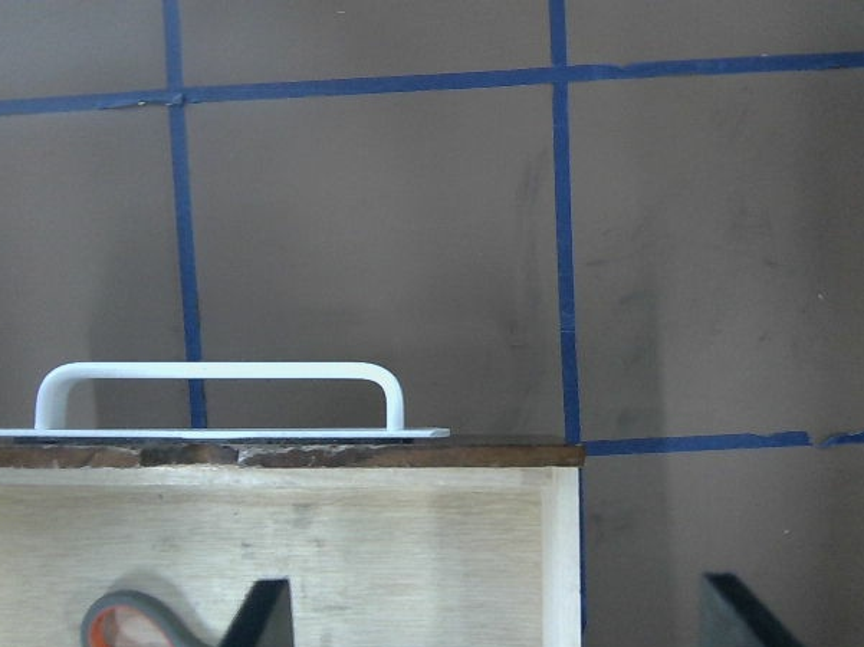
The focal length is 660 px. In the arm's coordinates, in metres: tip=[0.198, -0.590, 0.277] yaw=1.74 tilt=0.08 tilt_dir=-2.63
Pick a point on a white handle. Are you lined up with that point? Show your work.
White handle: pixel (58, 381)
Spot straight below the gripper: (476, 470)
Gap right in the image ≈ -0.190 m
Gap up in the image ≈ 0.043 m
Image right, in the arm's axes = (cos(yaw), sin(yaw)) = (cos(1.74), sin(1.74)) = (-0.168, 0.986)
Image up, in the arm's axes = (-sin(yaw), cos(yaw)) = (-0.986, -0.168)
Move = gap right · image right + gap up · image up = -0.190 · (-0.168, 0.986) + 0.043 · (-0.986, -0.168) = (-0.010, -0.195) m
Goal = tip + move = (0.198, -0.590) + (-0.010, -0.195) = (0.188, -0.785) m
Length of the move = √((-0.010)² + (-0.195)²) = 0.195 m
Lined up (within 0.02 m)? 0.195 ≥ 0.02, so no
